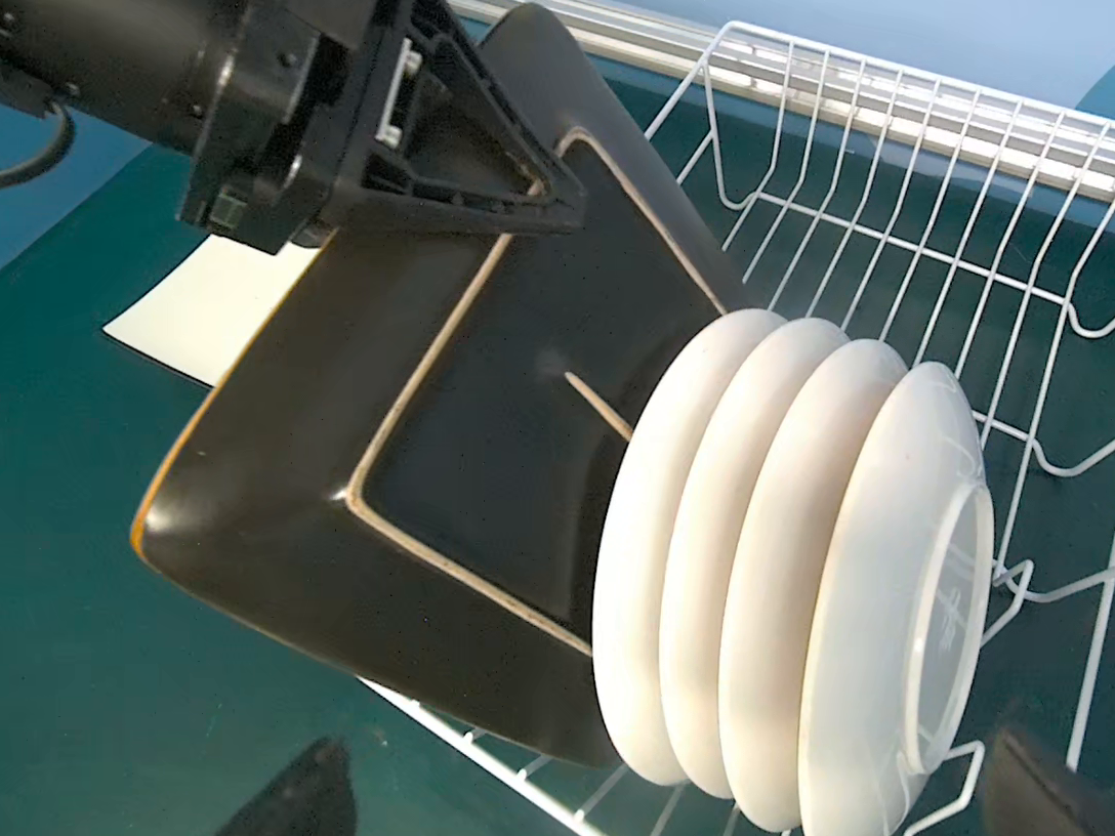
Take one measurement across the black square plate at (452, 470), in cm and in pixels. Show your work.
Real size ≈ 19.1 cm
Opposite edges: (359, 675), (613, 93)
Size in pixels = √((613 - 359)² + (675 - 93)²) = 635 px
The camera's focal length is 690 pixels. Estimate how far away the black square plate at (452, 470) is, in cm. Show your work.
Distance = focal length × real size / size in pixels = 690 × 19.1 / 635 = 20.8 cm
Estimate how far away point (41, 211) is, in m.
0.623
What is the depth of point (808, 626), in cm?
22.7
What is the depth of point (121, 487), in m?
0.460
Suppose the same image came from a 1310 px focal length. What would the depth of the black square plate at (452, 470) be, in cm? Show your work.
Distance = focal length × real size / size in pixels = 1310 × 19.1 / 635 = 39.4 cm
